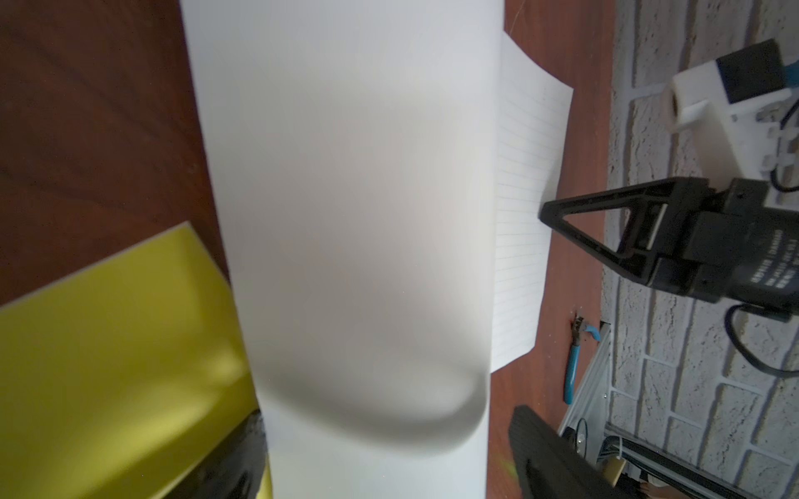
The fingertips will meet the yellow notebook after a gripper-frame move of 7 centimetres to the left, 2 centimetres up and 1 centimetre back.
